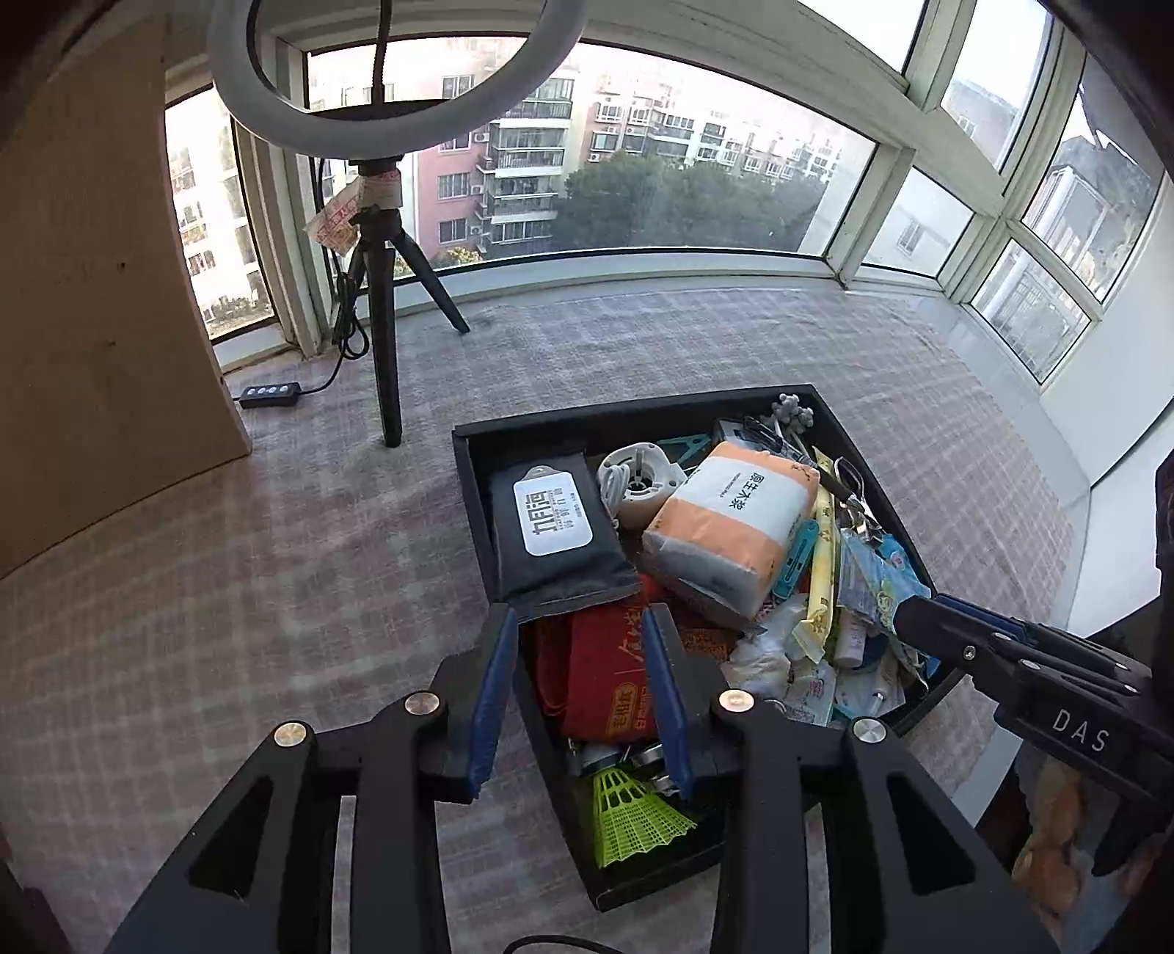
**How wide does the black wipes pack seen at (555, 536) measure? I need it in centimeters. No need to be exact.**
Something like 7 cm.

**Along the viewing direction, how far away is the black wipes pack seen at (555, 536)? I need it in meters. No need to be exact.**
I'd say 0.26 m.

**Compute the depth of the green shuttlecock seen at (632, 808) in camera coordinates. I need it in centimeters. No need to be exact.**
That's 20 cm.

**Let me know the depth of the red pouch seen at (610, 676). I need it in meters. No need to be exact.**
The camera is 0.22 m from the red pouch seen at (610, 676).

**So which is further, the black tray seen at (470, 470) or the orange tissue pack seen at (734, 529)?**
It would be the black tray.

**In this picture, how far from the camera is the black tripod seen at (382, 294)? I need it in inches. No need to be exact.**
Looks like 11 in.

